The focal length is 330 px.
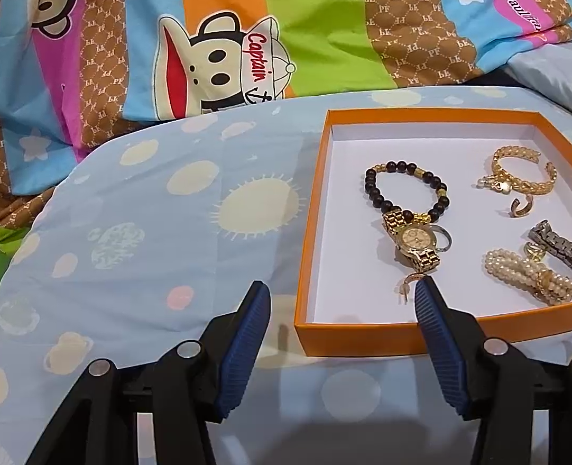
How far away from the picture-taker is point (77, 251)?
0.237 m

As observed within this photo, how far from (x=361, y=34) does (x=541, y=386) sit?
50.1cm

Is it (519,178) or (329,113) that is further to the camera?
(329,113)

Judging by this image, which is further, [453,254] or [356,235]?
[356,235]

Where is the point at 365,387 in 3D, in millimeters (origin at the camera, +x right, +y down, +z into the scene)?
(33, 70, 131)

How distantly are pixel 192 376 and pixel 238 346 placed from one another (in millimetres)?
17

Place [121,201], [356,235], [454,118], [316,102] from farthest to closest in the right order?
1. [316,102]
2. [121,201]
3. [454,118]
4. [356,235]

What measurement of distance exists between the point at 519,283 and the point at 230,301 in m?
0.163

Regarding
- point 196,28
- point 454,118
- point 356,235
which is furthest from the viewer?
point 196,28

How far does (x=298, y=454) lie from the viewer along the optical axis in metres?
0.115

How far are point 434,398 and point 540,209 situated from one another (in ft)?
0.515

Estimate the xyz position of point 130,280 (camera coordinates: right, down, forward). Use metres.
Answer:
(-0.108, 0.034, 0.205)

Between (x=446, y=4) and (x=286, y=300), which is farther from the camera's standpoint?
(x=446, y=4)

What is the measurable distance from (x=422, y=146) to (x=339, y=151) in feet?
0.241

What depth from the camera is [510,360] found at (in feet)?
0.206

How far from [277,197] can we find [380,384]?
0.152 m

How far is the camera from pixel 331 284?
0.577 feet

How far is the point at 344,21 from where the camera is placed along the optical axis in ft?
1.344

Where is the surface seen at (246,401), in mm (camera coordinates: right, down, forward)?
(-21, 78, 137)

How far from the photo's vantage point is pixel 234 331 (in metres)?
0.093

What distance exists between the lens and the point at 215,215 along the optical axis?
23.8 centimetres

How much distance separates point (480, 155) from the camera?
23.6 cm

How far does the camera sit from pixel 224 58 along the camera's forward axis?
41.1 centimetres
